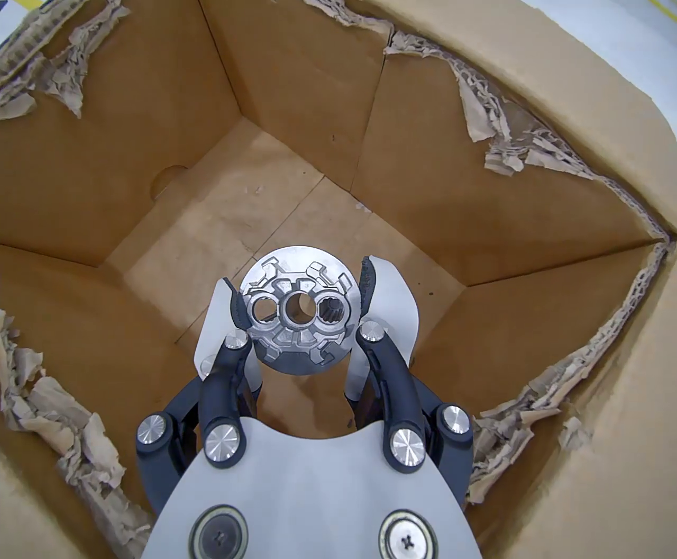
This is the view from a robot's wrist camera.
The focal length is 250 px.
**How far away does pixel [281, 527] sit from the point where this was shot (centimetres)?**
roughly 5.1 centimetres

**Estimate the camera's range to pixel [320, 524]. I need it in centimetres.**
roughly 5.2 centimetres

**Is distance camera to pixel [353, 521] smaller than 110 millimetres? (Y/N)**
Y

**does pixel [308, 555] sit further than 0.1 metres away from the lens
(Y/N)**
N

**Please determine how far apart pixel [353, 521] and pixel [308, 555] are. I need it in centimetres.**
roughly 1.1 centimetres

